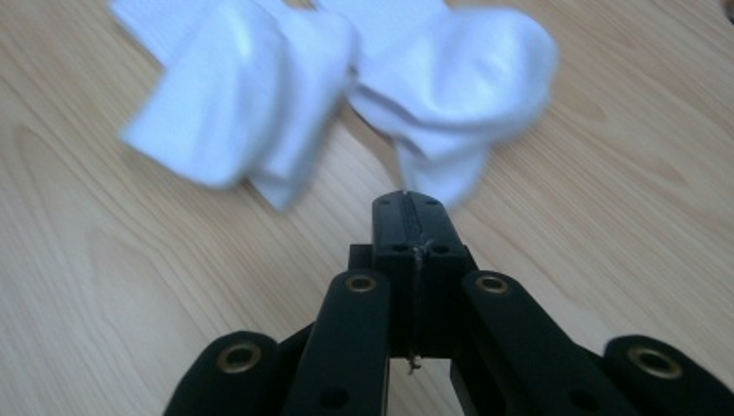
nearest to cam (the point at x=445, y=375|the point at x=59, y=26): The point at x=445, y=375.
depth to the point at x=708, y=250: 17.6 cm.
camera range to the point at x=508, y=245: 16.3 cm.
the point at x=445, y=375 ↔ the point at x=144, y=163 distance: 14.6 cm.
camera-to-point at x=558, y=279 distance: 16.0 cm.
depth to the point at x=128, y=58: 17.5 cm.
